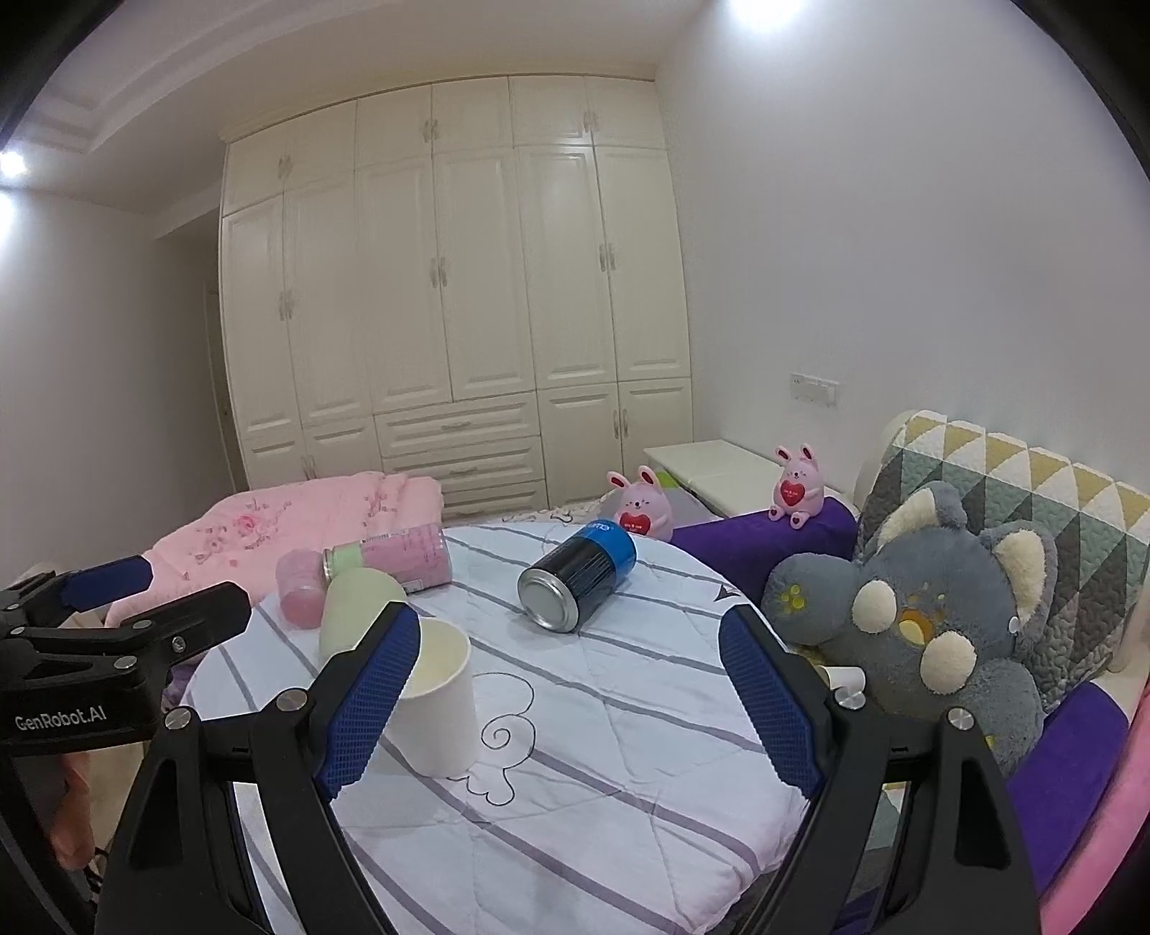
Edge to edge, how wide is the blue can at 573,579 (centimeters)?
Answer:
About 6.3 cm.
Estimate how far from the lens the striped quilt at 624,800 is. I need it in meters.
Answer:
About 0.207 m.
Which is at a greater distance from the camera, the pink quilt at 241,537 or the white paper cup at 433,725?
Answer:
The pink quilt.
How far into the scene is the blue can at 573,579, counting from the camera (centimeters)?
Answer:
About 36.2 cm.
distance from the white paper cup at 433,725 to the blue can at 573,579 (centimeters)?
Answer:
About 18.1 cm.
